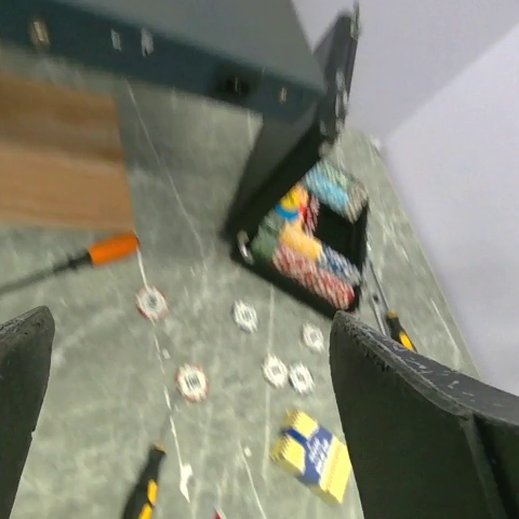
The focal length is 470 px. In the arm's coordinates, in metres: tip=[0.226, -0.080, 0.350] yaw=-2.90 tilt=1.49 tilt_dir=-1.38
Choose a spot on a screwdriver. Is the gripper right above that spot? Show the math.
Screwdriver: pixel (107, 251)
Spot straight below the gripper: (5, 474)
Gap right in the picture ~ 0.051 m
Gap up in the picture ~ 0.237 m
Picture right, in the arm's axes = (cos(yaw), sin(yaw)) = (cos(-2.90), sin(-2.90)) = (-0.971, -0.239)
Picture up, in the arm's axes = (-sin(yaw), cos(yaw)) = (0.239, -0.971)
Move = gap right * picture right + gap up * picture up = 0.051 * (-0.971, -0.239) + 0.237 * (0.239, -0.971) = (0.007, -0.242) m
New position = tip + move = (0.226, -0.080) + (0.007, -0.242) = (0.233, -0.322) m
Distance to move = sqrt(0.007**2 + (-0.242)**2) = 0.242 m
Lined up (within 0.02 m)? 0.242 >= 0.02, so no
